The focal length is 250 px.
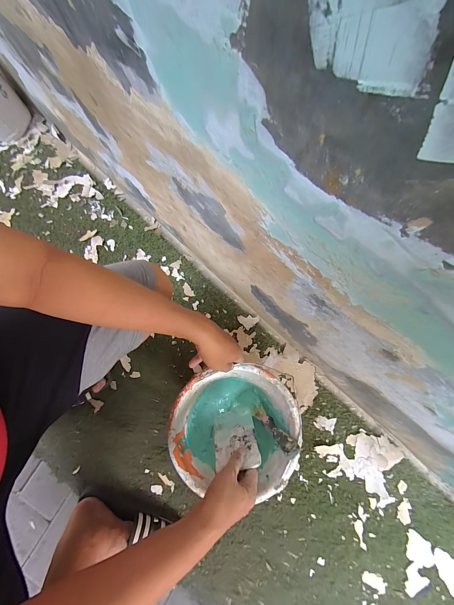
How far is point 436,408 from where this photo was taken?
337 millimetres

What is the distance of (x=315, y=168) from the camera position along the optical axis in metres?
0.191

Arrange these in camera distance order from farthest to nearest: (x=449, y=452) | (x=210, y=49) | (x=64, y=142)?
(x=64, y=142)
(x=449, y=452)
(x=210, y=49)

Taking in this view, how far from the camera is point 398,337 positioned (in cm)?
27.3

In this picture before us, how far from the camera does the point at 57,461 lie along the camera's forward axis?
24.27 inches

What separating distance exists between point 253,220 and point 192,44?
17.0 cm

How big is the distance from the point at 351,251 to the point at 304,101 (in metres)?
0.126

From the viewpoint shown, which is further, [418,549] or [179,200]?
[418,549]

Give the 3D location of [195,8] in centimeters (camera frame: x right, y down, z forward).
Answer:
(-2.2, -20.4, 17.3)

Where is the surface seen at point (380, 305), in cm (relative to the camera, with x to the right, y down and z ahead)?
(15.6, 0.3, 25.3)

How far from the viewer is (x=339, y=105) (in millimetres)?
146

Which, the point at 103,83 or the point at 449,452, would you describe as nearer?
the point at 103,83

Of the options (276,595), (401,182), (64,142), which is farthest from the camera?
(64,142)

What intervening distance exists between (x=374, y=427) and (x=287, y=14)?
0.736m

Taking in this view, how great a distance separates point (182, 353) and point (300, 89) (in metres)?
0.603

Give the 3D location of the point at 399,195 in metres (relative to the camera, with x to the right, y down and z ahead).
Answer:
(0.110, -0.068, 0.158)

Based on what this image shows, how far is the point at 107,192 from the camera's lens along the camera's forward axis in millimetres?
815

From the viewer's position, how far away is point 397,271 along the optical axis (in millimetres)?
205

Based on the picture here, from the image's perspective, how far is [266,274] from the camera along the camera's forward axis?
1.365ft

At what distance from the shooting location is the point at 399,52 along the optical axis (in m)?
0.112

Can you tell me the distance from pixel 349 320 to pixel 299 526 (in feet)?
1.776

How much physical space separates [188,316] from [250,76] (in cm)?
28.4

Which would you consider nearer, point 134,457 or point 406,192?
point 406,192
